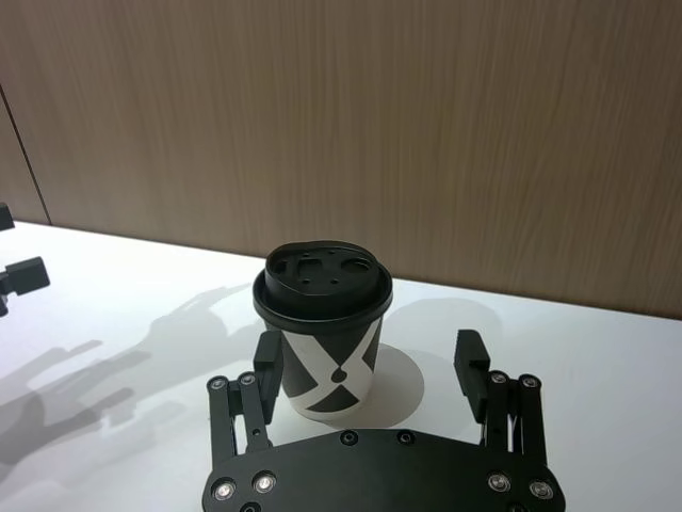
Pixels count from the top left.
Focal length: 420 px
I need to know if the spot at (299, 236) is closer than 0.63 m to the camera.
yes
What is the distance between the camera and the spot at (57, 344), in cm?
36.1 cm
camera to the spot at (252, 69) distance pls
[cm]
39.5 cm
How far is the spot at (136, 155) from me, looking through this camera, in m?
0.487 m
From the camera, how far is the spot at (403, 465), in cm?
10.8 cm
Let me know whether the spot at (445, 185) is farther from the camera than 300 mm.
yes
